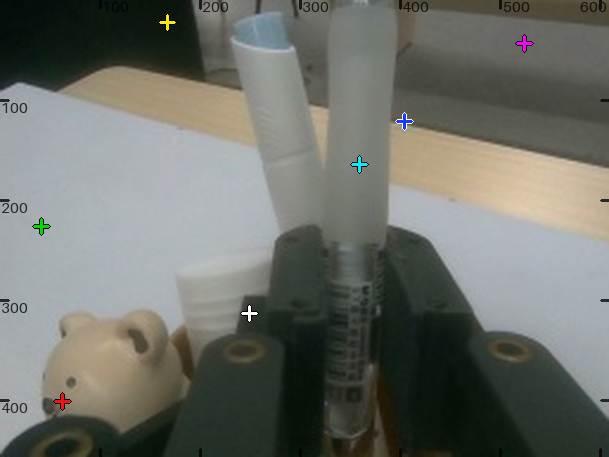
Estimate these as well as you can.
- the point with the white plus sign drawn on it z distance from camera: 8.3 cm.
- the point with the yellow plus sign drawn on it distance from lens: 112.6 cm.
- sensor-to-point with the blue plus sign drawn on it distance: 167.1 cm.
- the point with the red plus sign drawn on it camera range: 8.2 cm.
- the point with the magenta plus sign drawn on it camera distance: 205.4 cm.
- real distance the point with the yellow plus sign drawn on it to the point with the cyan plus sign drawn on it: 116.7 cm.
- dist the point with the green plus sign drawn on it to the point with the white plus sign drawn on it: 25.7 cm.
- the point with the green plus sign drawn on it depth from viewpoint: 29.5 cm.
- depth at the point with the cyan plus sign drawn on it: 9.0 cm.
